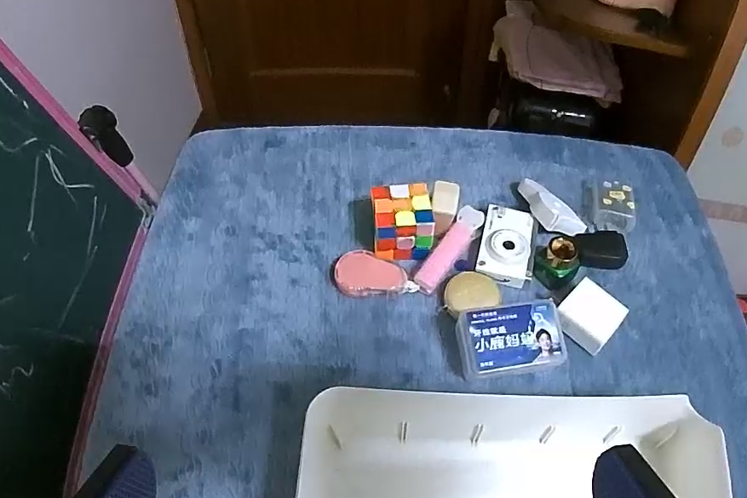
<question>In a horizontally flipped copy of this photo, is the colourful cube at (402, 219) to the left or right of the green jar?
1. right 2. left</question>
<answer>1</answer>
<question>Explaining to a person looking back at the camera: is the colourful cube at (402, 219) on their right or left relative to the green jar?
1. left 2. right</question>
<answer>2</answer>
